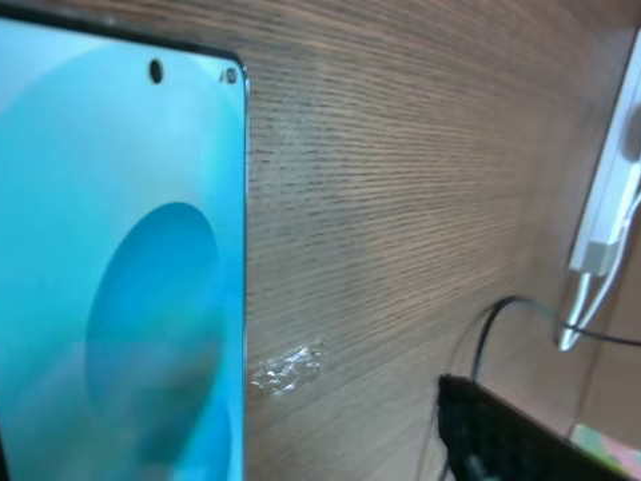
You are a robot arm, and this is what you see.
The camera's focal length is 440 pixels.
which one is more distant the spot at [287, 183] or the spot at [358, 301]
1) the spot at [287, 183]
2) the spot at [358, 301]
2
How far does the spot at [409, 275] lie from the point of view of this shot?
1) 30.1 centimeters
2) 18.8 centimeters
2
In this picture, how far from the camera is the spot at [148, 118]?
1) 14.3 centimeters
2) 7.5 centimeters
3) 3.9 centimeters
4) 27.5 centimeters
2
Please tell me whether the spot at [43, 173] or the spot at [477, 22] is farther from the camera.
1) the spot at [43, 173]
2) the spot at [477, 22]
2
